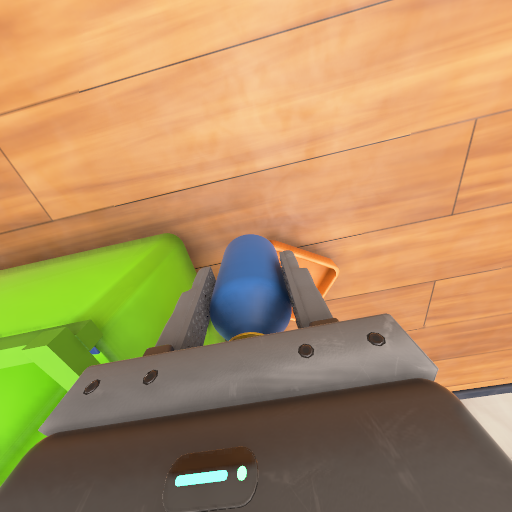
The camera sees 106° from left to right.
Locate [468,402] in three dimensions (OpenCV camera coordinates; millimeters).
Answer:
(1896, 1307, 1697)

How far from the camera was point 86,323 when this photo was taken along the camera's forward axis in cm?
11.6

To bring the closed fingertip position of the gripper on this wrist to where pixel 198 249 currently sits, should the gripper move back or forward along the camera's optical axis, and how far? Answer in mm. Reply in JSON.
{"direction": "forward", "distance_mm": 142}

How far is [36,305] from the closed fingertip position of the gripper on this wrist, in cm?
17.6

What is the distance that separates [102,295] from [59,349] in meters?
0.06

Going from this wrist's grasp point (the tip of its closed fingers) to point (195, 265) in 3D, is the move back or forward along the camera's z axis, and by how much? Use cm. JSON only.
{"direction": "forward", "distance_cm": 15.5}

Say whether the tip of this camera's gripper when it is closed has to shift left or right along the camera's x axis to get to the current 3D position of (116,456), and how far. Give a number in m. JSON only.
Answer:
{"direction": "left", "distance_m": 0.025}

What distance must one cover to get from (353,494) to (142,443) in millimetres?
46

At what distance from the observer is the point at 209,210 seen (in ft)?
0.88

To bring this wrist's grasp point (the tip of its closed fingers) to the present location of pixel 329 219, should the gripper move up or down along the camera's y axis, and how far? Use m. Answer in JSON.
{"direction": "up", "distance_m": 0.065}

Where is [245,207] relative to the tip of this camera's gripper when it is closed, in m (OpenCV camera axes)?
(-0.008, -0.079, 0.115)

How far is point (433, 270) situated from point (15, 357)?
496 millimetres

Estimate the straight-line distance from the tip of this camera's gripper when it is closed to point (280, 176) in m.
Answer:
0.16

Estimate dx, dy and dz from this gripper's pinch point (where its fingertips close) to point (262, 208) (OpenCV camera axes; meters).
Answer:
(0.016, -0.078, 0.116)

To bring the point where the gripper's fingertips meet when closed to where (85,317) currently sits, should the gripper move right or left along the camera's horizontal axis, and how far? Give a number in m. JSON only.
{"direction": "left", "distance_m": 0.111}

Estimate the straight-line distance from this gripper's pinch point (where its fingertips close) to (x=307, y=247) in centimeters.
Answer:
17.2

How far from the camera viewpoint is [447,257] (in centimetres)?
31.4

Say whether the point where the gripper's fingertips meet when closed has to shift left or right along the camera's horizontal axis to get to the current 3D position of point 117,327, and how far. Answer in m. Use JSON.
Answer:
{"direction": "left", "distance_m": 0.097}

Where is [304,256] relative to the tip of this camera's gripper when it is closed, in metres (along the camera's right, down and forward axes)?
(0.076, -0.010, 0.117)

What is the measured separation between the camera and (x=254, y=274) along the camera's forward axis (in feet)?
0.39
